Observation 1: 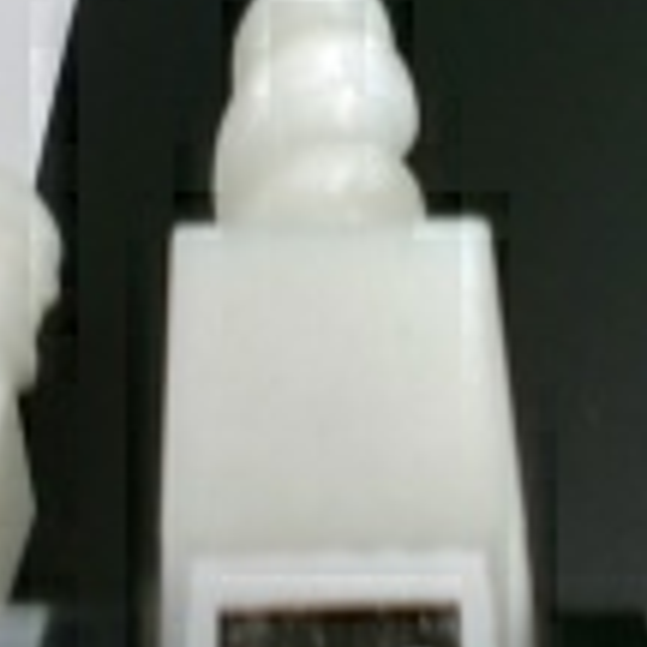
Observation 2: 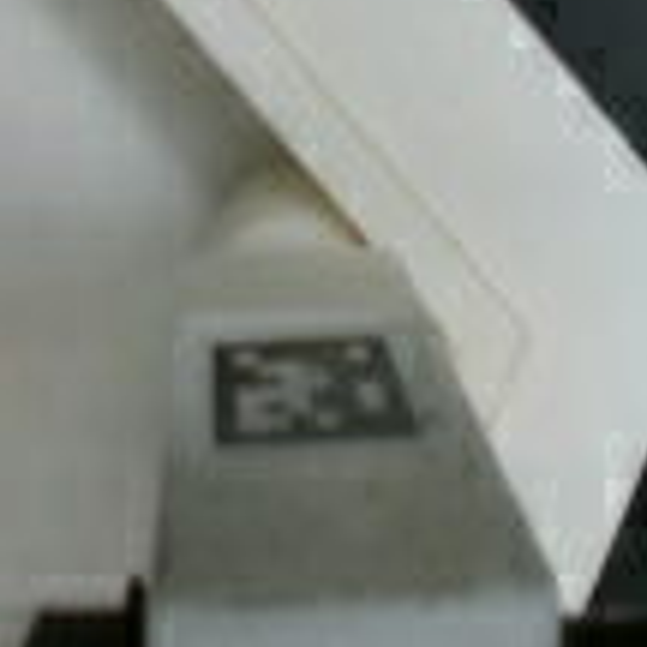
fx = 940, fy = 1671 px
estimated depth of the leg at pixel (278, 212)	6 inches
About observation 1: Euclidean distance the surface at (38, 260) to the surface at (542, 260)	4 inches
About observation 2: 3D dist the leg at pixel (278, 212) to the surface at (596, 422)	2 inches
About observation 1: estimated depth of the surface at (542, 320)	8 inches
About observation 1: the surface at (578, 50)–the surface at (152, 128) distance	4 inches
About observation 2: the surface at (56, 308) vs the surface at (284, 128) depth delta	1 inch
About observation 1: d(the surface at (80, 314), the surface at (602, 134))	5 inches
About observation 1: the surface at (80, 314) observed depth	8 inches
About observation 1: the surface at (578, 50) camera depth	10 inches
